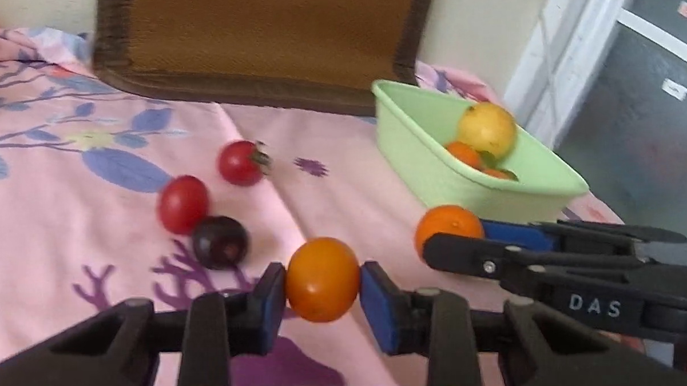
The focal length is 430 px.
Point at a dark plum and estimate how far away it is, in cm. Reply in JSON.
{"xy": [221, 241], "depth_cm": 19.8}
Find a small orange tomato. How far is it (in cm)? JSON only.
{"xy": [322, 279], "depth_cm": 13.9}
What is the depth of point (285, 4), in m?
0.436
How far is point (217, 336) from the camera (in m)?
0.081
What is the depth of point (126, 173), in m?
0.242
